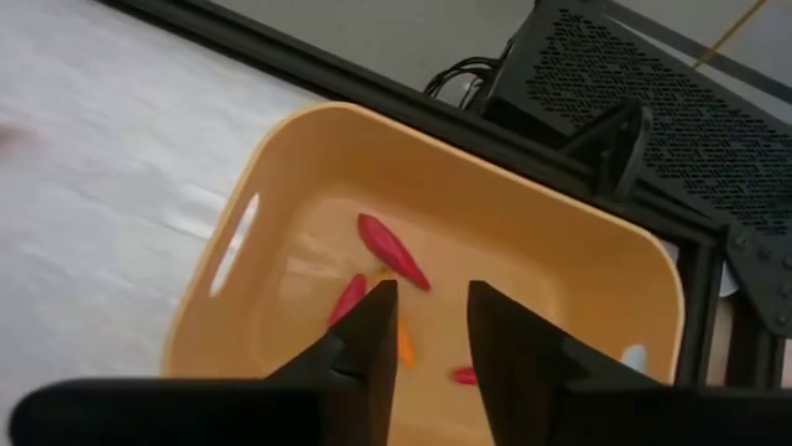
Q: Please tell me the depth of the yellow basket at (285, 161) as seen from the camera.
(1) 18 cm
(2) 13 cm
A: (1)
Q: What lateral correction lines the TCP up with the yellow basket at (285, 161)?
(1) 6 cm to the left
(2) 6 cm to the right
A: (1)
